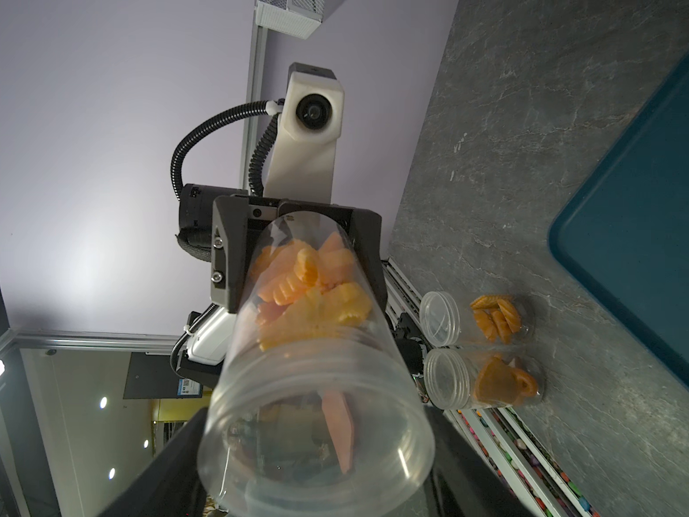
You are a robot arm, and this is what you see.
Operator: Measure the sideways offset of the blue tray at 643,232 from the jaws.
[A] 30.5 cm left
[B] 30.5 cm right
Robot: [B]
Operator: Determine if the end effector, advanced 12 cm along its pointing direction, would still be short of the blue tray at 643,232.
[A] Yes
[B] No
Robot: [A]
